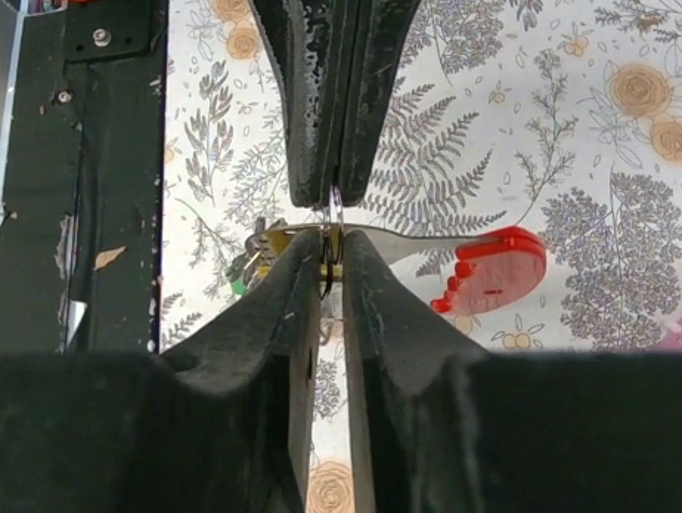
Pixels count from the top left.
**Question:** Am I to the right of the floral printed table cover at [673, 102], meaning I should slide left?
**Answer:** No.

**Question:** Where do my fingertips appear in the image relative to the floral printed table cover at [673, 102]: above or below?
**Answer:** Below.

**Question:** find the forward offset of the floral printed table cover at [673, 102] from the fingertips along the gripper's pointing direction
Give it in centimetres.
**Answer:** Roughly 22 centimetres.

